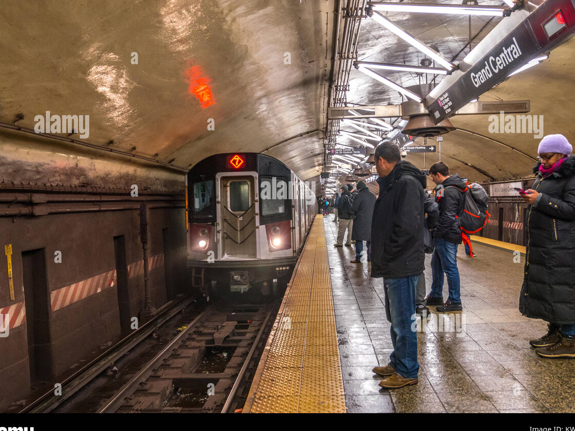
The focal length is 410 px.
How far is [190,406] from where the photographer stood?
530cm

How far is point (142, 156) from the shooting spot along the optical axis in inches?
340

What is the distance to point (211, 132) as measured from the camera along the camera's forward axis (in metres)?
9.66

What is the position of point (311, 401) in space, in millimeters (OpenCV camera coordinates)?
(180, 1416, 3140)

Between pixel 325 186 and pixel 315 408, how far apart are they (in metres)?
49.3

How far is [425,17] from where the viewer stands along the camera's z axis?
6866mm

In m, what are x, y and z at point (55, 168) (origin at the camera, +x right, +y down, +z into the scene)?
(-3.57, -0.72, 6.37)

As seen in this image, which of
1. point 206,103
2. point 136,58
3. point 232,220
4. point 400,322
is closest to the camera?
point 400,322

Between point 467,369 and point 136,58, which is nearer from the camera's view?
point 467,369

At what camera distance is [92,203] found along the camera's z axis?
716 cm

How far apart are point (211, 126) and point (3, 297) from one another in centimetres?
535

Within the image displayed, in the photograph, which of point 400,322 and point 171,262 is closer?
point 400,322

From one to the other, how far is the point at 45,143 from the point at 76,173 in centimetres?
97

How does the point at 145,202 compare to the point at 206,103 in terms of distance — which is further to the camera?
the point at 145,202

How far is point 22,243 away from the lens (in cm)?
543

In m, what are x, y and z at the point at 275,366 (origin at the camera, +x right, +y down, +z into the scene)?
(-0.11, 1.42, 3.88)

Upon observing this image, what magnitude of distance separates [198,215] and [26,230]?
12.3ft

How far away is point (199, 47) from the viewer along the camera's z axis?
18.3 ft

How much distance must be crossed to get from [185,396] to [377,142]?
42.2 feet

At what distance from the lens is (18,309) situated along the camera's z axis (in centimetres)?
533

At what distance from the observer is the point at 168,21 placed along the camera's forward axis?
4.75m

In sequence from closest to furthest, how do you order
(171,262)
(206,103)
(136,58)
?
1. (136,58)
2. (206,103)
3. (171,262)

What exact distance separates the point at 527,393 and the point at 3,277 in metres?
5.68
